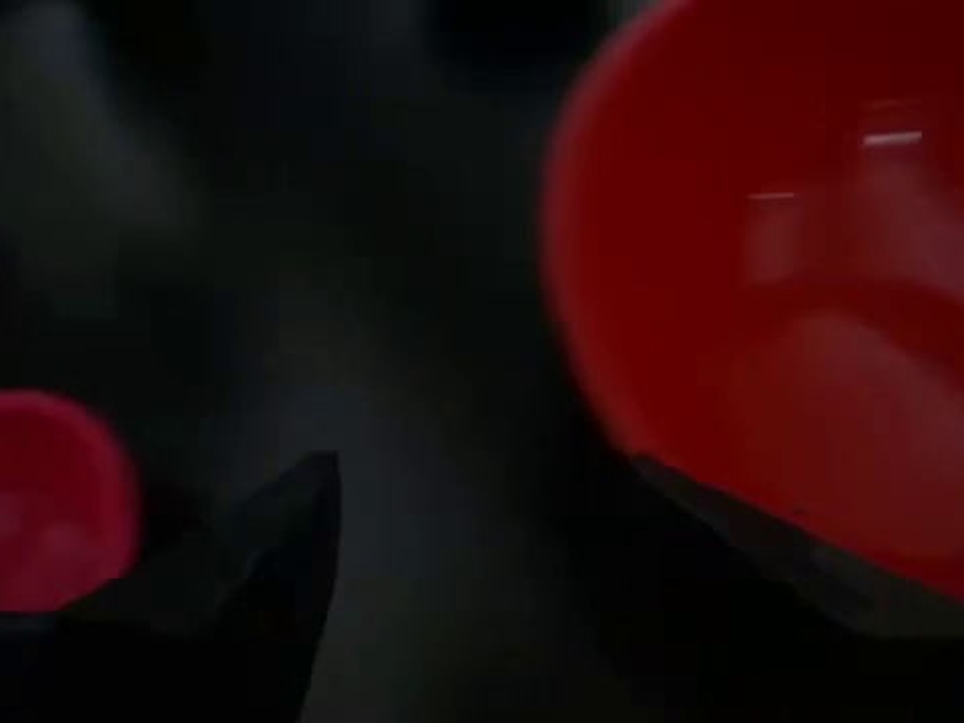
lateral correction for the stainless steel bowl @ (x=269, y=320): no stainless steel bowl visible
red bowl (x, y): (x=810, y=302)
